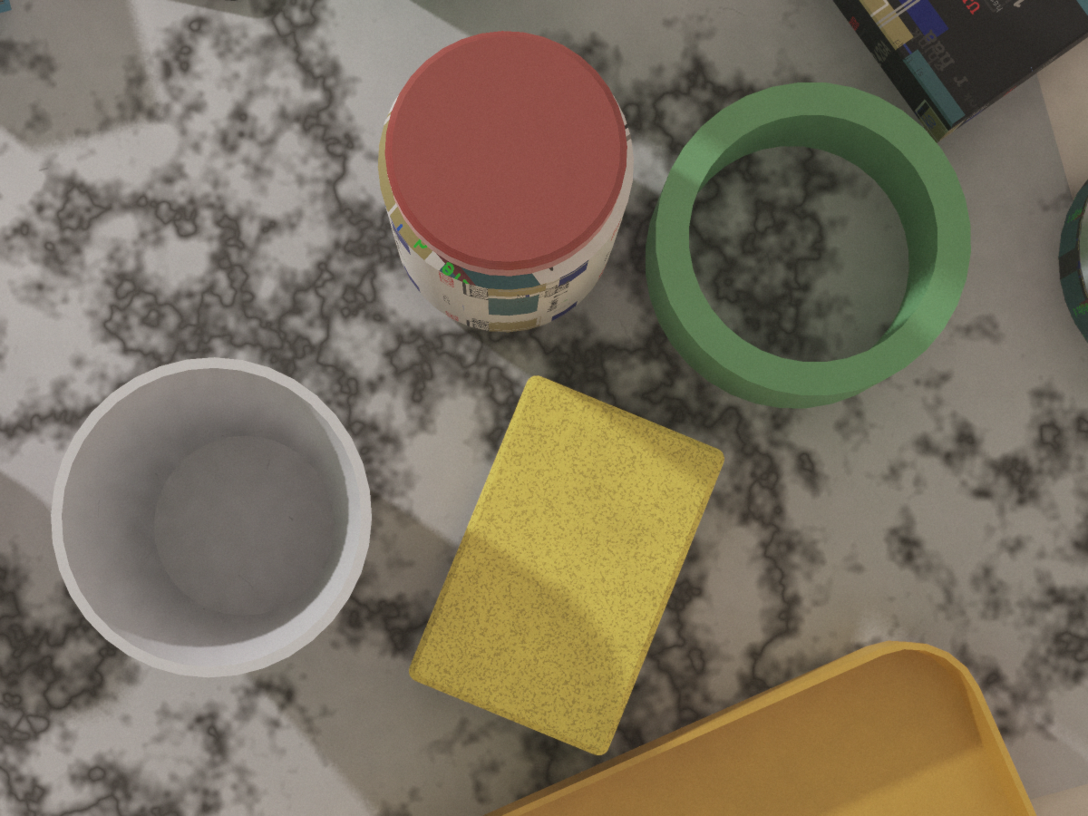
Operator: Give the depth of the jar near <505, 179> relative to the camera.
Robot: Around 60.2 centimetres
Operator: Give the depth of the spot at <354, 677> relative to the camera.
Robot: Around 71.7 centimetres
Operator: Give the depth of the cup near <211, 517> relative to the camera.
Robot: Around 71.6 centimetres
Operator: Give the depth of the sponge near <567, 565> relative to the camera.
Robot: Around 68.5 centimetres
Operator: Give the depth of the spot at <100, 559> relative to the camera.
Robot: Around 65.9 centimetres
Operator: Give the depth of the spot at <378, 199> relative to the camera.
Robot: Around 72.9 centimetres
